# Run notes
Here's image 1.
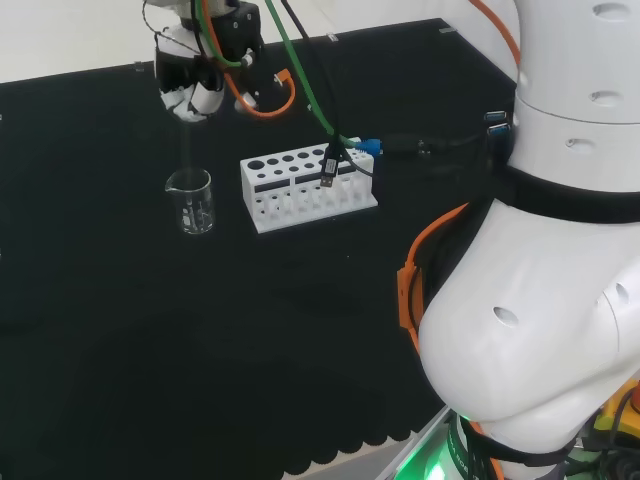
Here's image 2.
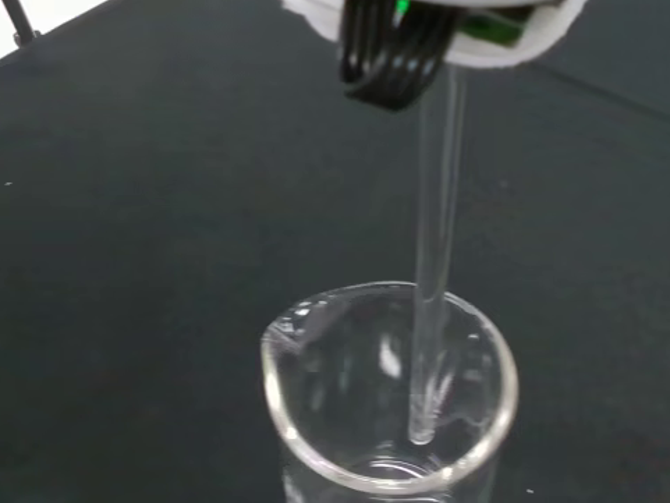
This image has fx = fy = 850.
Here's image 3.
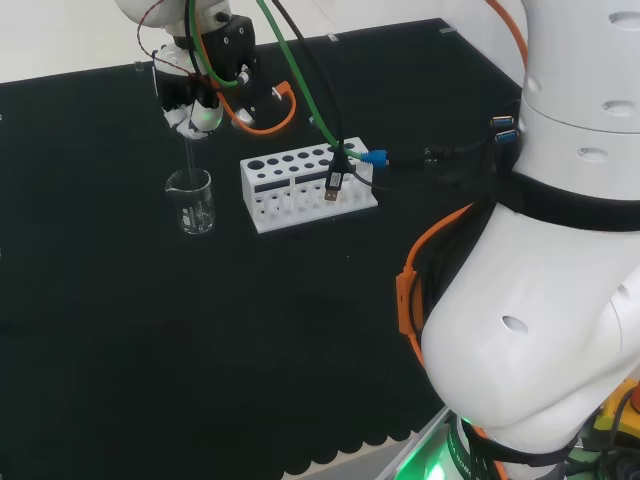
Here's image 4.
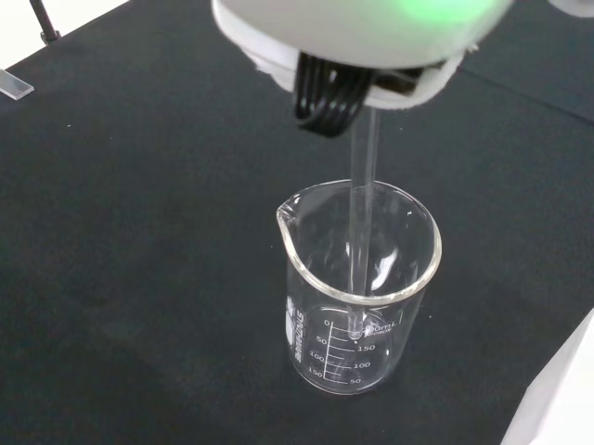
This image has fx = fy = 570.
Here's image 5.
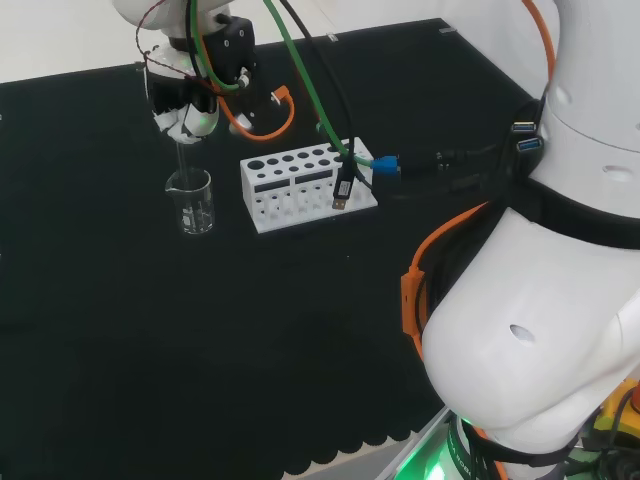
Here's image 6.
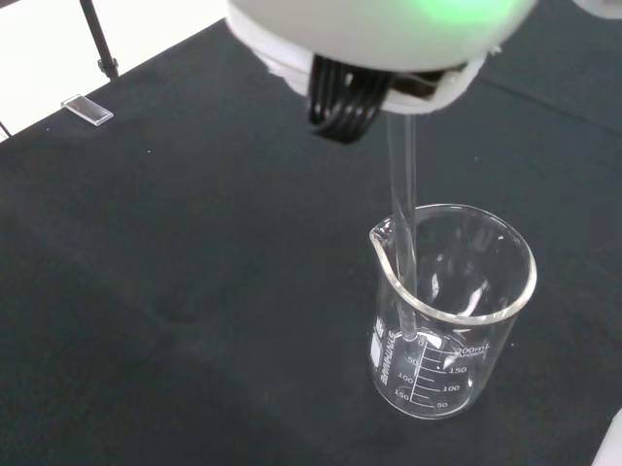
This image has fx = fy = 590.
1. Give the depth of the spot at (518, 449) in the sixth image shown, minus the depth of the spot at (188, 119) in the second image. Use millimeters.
-166 mm
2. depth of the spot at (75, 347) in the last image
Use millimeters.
341 mm
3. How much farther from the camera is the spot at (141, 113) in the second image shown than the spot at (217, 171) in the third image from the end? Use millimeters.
72 mm
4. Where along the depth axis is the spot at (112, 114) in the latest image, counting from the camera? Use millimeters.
489 mm
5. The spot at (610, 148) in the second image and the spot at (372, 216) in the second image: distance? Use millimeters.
132 mm
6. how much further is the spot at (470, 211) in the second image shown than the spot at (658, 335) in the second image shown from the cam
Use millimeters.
55 mm
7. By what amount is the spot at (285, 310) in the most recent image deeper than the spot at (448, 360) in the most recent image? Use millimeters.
92 mm
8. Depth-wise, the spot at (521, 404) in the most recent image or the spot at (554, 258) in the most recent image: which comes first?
the spot at (521, 404) in the most recent image
